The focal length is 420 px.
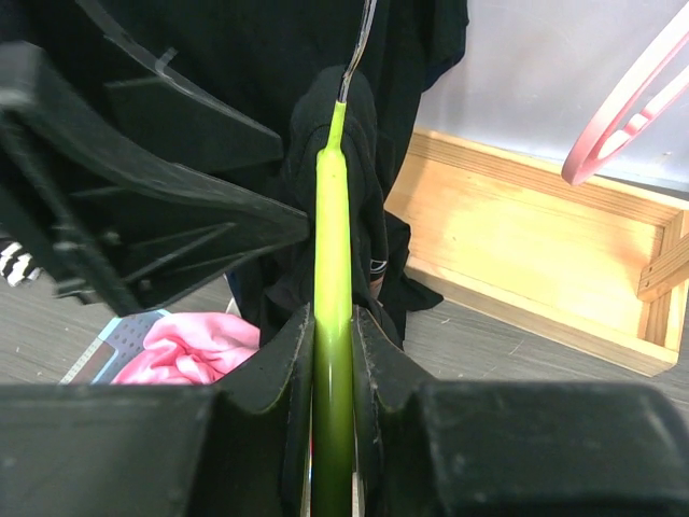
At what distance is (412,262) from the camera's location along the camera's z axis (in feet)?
1.77

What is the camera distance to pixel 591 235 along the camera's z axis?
59.1cm

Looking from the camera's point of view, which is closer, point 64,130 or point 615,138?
point 64,130

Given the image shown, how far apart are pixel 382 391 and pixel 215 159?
0.17 meters

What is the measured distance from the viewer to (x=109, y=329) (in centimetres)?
49.6

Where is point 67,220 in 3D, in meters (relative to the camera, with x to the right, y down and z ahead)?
(-0.080, -0.013, 0.124)

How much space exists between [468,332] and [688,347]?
0.26 meters

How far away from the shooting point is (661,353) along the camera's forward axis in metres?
0.46

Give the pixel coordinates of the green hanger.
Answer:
(331, 270)

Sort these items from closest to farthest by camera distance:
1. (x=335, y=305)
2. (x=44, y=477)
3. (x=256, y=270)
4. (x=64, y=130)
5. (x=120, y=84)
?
(x=44, y=477) < (x=64, y=130) < (x=335, y=305) < (x=120, y=84) < (x=256, y=270)

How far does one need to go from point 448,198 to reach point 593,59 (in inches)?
10.00

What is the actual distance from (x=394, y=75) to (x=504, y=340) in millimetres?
346

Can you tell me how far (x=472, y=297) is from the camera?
21.06 inches

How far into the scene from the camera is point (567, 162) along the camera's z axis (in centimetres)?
17.3

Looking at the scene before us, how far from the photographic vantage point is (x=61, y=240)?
13.4cm

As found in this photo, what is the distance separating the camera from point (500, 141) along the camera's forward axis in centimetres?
70.4

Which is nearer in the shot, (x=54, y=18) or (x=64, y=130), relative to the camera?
(x=64, y=130)

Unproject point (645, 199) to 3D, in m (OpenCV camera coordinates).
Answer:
(0.415, -0.086, 0.566)
